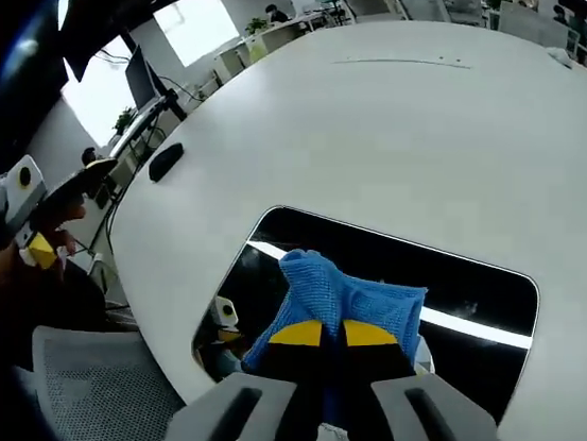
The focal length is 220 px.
The range from the camera to the white table at column 394, row 122 is 21.2 centimeters.
Of the point at column 256, row 61 and the blue cloth at column 341, row 298, the more distant from the viewpoint is the point at column 256, row 61.
The distance between the lens and the point at column 397, row 325 is 9.3 centimeters.
In terms of distance to the camera, between the point at column 317, row 266 and the point at column 170, row 198 the larger belongs to the point at column 170, row 198.
From where the picture was taken, the point at column 263, row 80 is about 49.9 centimeters away.
The point at column 434, row 151 has a depth from the camera of 17.0 centimeters.
